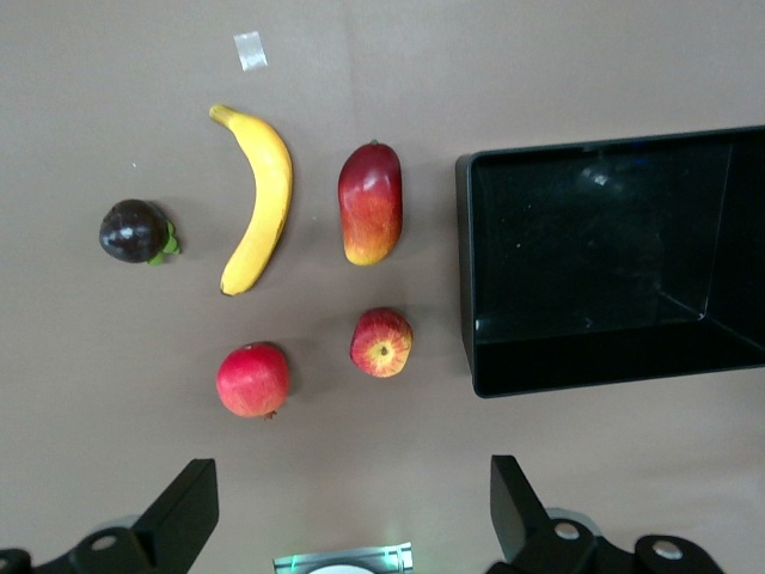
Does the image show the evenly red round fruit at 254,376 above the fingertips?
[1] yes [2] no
1

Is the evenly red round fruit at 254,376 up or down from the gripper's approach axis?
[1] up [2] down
2

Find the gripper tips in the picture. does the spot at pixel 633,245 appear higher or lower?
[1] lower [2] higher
2

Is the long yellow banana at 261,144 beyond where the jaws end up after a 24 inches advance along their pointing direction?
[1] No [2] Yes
1

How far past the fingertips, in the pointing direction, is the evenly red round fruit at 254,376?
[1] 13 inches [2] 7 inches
1

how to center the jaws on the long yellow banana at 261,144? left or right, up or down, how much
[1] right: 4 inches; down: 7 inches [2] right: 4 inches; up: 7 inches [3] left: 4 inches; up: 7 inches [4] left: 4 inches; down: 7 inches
3

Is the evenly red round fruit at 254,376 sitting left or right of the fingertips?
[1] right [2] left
2

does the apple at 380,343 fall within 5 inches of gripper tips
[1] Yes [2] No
2

